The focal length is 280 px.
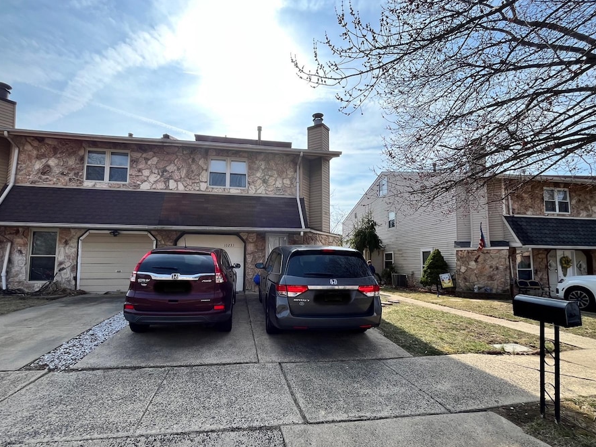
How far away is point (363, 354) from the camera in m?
4.67

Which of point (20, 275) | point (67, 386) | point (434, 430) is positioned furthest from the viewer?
point (20, 275)

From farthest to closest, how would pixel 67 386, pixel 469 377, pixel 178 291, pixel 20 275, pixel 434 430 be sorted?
pixel 20 275
pixel 178 291
pixel 469 377
pixel 67 386
pixel 434 430

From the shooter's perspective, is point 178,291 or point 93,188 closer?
point 178,291

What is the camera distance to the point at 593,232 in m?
14.7

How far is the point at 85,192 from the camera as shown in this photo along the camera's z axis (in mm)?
10039

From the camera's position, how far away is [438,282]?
46.6 ft

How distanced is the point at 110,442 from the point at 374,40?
19.2ft

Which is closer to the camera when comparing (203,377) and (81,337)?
(203,377)

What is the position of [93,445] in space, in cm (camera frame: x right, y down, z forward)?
(-177, 191, 225)

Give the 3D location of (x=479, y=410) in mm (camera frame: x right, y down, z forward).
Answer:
(1950, 2035, 3076)

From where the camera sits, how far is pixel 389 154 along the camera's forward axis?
603 cm

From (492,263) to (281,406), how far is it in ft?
45.9

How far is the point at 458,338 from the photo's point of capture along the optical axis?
5.78m

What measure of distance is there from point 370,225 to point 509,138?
573 inches

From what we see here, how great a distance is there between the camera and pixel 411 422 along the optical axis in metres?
2.79

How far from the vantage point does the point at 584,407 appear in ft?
10.8

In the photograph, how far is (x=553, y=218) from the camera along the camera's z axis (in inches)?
587

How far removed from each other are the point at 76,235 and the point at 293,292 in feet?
31.9

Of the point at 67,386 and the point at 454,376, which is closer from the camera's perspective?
the point at 67,386

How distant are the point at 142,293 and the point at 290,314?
2.51 m

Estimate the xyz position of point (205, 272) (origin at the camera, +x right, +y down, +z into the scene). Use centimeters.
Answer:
(-165, 88, 484)

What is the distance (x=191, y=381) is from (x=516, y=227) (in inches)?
617
